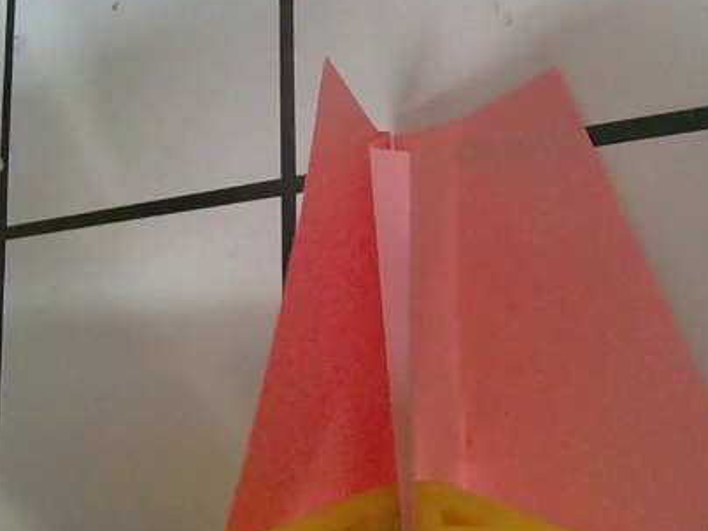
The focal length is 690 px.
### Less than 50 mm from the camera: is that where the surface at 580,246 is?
No.

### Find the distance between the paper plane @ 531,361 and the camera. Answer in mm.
122 mm.

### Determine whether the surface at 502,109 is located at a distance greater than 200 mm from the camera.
No.

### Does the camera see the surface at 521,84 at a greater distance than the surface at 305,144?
No.

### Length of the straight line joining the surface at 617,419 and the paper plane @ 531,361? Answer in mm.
17 mm.

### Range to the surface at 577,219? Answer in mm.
120 mm.

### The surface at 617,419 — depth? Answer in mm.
114 mm.

